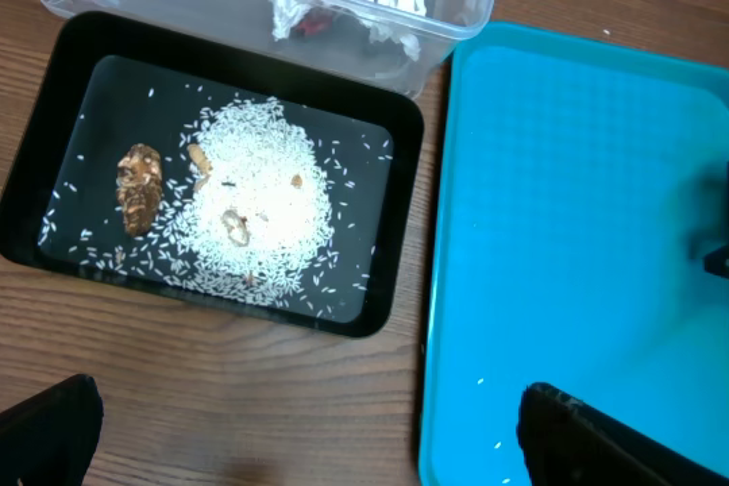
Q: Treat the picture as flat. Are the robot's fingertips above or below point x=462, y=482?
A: above
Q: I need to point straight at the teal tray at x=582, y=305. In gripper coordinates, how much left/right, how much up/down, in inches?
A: 9.0 inches to the right and 5.3 inches down
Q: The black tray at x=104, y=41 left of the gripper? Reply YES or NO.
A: YES
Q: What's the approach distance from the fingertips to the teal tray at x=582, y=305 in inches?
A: 9.3 inches
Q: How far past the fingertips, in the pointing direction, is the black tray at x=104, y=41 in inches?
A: 11.4 inches
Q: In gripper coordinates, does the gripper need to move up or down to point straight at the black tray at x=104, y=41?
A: up
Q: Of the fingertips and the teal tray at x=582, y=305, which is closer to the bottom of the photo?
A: the fingertips
